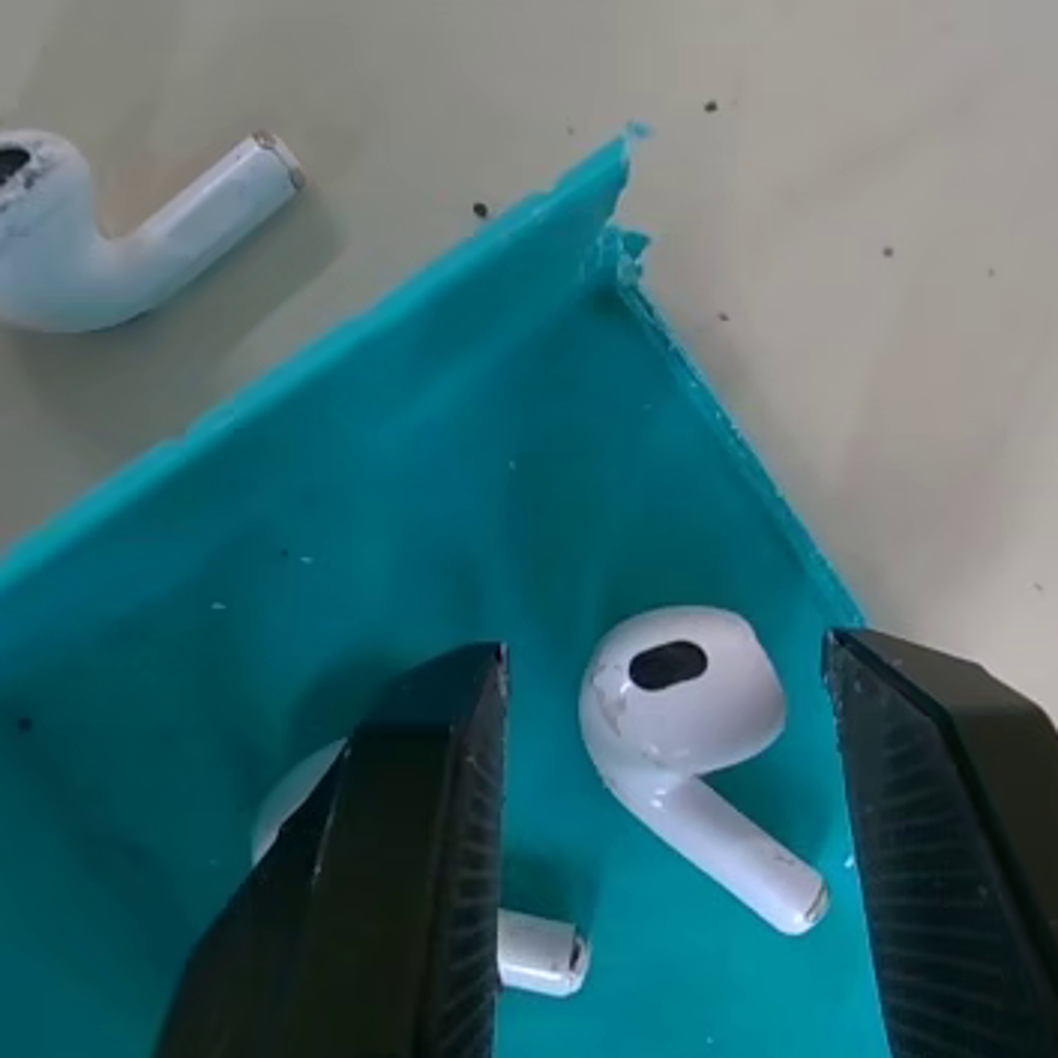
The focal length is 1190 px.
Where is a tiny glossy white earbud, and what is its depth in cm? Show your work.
Position in the image: (684, 723)
Endpoints: (661, 611), (720, 886)
Apparent size = sqrt((720 - 661)^2 + (886 - 611)^2) = 281 px
Real size: about 3.2 cm
Distance = focal length * real size / apparent size = 1190 * 3.2 / 281 = 13.6 cm
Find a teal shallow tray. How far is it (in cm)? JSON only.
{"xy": [112, 756], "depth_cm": 12.3}
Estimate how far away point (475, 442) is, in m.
0.137
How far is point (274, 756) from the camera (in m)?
0.127
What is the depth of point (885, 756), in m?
0.086
